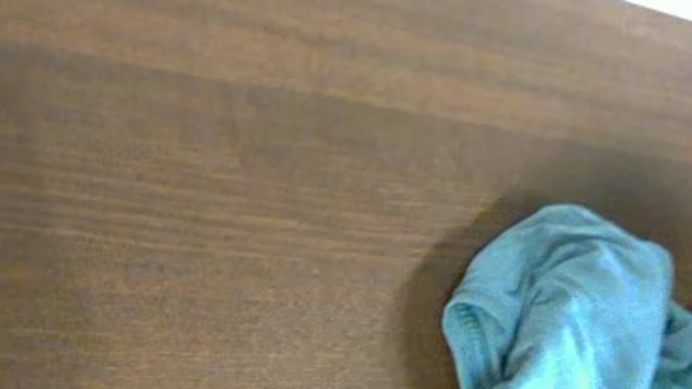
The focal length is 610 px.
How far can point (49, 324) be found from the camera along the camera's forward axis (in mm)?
268

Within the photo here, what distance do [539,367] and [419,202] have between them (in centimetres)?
12.0

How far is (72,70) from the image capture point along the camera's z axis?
1.027 feet

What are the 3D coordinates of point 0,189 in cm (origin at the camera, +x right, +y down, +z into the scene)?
(-16.6, -0.3, 27.7)

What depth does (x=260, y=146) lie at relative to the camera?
351 mm

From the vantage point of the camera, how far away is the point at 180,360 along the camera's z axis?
0.291 metres

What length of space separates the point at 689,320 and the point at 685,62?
25.8 centimetres

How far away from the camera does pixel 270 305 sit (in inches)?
12.69

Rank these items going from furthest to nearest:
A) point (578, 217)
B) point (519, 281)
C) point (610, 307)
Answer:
point (578, 217)
point (519, 281)
point (610, 307)

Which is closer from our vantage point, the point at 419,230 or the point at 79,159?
the point at 79,159

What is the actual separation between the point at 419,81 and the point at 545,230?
12.8 centimetres

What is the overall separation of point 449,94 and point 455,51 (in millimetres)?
37

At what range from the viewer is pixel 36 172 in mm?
288

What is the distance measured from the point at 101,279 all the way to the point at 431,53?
270 millimetres

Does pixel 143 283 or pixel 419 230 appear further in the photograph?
pixel 419 230

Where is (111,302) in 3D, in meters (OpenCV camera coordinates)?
(-0.115, 0.052, 0.285)

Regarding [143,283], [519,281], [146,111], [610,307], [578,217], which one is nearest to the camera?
[143,283]

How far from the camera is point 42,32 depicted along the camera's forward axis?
1.024 ft

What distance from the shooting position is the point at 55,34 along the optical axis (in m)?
0.315

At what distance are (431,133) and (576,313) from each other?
144 mm

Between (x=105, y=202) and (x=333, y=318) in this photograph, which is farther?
(x=333, y=318)

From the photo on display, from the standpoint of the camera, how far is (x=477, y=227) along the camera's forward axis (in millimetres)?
406

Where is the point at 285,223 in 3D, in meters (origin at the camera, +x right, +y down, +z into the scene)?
(-0.035, 0.017, 0.342)
